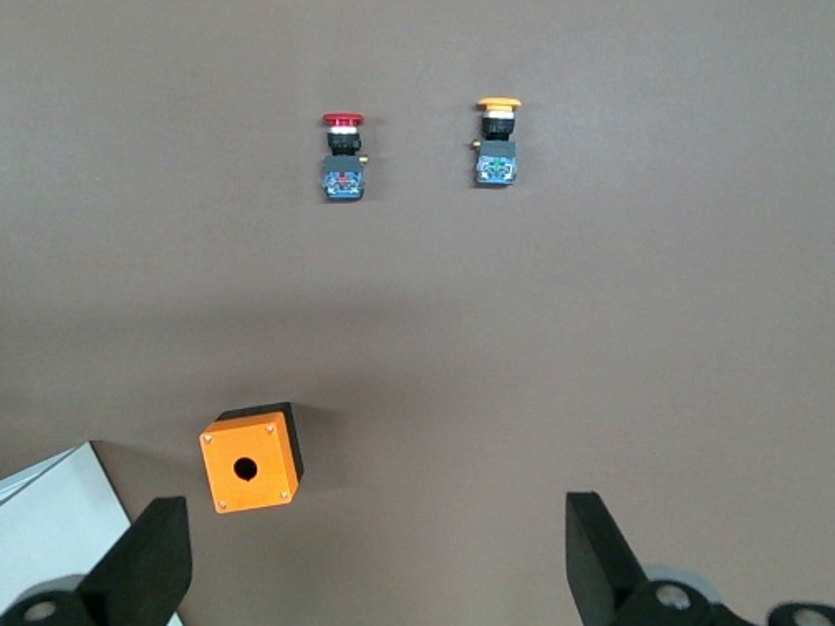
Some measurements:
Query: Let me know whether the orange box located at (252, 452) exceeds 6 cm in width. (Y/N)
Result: Y
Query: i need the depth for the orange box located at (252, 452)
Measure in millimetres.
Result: 585 mm
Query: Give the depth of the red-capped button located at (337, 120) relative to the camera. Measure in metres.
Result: 0.579 m
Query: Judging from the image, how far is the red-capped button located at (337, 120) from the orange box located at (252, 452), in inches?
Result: 12.3 in
